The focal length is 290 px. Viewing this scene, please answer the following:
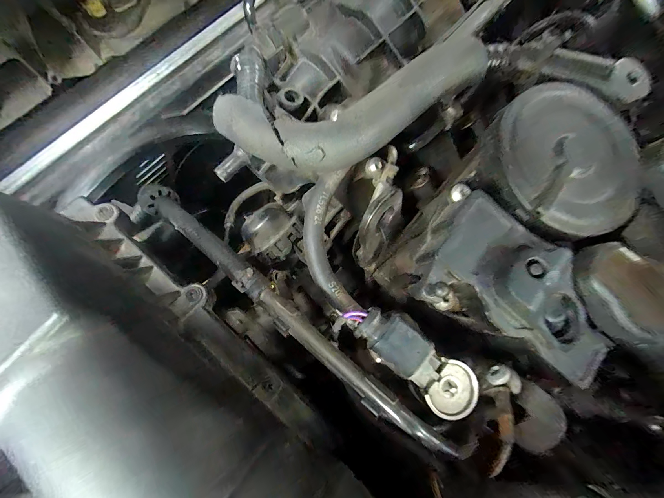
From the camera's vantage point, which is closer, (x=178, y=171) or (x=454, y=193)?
(x=454, y=193)

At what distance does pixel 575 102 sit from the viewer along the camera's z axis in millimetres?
173

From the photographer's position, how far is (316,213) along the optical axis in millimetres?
203

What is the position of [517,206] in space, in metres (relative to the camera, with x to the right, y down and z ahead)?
(0.102, -0.023, 0.160)

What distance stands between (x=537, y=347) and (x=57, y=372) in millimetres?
213

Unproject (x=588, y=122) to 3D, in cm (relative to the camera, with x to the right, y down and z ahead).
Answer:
(15.2, -7.5, 17.2)

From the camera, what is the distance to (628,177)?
0.169m

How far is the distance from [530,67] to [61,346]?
0.303 metres

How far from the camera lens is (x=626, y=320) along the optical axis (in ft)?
0.468

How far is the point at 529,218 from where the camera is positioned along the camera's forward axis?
0.518ft

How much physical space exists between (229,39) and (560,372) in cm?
47.2

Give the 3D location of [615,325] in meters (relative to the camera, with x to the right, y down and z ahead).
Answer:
(0.144, 0.039, 0.148)

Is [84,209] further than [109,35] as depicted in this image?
No

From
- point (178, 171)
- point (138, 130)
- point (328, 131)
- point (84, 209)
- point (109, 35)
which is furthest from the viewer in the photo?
point (178, 171)

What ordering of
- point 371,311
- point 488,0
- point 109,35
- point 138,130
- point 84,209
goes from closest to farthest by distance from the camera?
point 371,311 < point 84,209 < point 488,0 < point 109,35 < point 138,130

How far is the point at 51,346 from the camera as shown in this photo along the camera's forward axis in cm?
11.4

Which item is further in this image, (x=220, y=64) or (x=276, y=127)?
(x=220, y=64)

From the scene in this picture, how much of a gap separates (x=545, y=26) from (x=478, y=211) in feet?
0.661

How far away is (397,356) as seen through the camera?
14.4cm

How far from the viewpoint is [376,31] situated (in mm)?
240

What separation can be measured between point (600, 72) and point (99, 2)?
17.77 inches

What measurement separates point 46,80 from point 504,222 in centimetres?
43.3

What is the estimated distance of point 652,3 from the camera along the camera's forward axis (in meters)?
0.207
